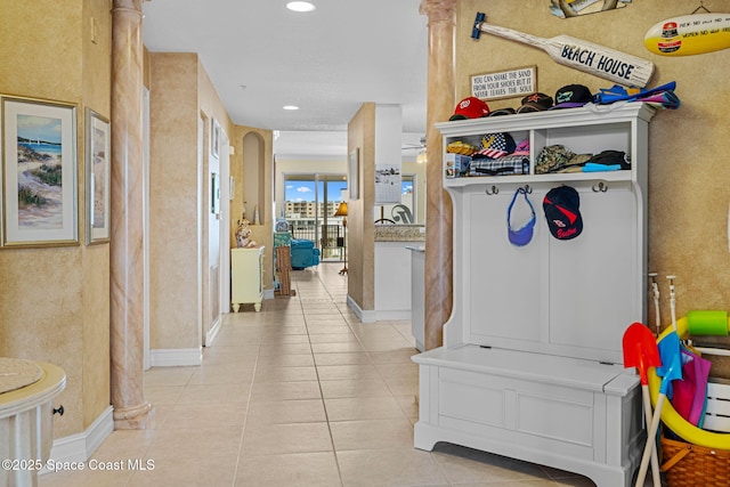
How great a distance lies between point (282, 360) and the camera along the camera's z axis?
5.39 metres

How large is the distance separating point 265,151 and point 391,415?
20.7 ft

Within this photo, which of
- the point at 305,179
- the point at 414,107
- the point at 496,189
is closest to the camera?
the point at 496,189

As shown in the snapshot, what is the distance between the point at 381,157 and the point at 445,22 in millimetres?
3720

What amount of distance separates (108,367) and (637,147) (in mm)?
3004

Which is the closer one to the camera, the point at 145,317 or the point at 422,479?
the point at 422,479

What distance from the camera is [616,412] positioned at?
2.71 m

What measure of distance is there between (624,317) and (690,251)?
1.43ft

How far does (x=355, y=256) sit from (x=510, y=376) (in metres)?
5.14

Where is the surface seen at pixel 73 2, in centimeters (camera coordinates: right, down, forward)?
(-140, -116, 304)

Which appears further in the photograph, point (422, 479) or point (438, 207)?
point (438, 207)

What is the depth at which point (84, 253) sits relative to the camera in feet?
10.3

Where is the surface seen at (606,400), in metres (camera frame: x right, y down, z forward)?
(1.04, 0.68, 2.73)

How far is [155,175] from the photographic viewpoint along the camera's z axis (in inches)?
203

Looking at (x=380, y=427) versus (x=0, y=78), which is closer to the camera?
(x=0, y=78)

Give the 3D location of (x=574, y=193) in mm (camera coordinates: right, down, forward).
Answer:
(1053, -252, 3178)

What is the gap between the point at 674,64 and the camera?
117 inches

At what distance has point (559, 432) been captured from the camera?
2.89 metres

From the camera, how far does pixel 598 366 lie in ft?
10.0

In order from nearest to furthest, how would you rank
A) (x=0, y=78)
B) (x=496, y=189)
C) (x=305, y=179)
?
(x=0, y=78)
(x=496, y=189)
(x=305, y=179)

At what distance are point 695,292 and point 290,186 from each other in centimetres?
1322

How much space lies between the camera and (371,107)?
7.41 m

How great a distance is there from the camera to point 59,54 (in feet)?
9.89
